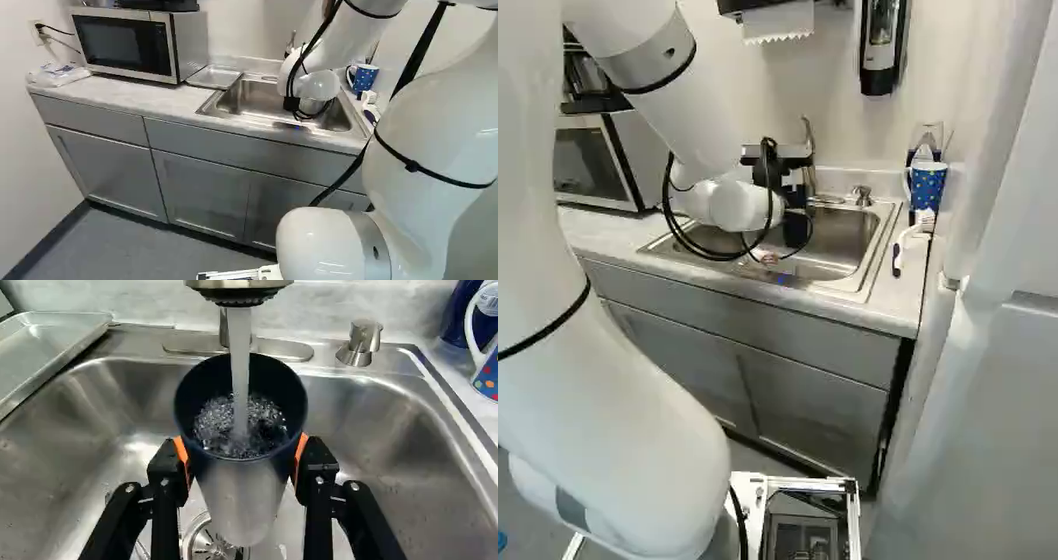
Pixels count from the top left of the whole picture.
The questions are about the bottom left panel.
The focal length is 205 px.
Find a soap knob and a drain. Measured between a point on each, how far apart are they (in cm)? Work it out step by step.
Soap knob: at (359, 342), depth ≈ 30.4 cm
Drain: at (213, 556), depth ≈ 32.9 cm
Difference in the image plane ≈ 40.6 cm
Depth difference = 32.9 - 30.4 = 2.5 cm
Distance = √(difference in the image plane² + depth difference²) = √(40.6² + 2.5²) = 40.7 cm
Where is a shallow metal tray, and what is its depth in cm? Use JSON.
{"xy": [30, 354], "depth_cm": 35.8}
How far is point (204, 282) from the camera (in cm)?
8.7
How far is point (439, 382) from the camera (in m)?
0.291
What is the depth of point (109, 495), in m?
0.379
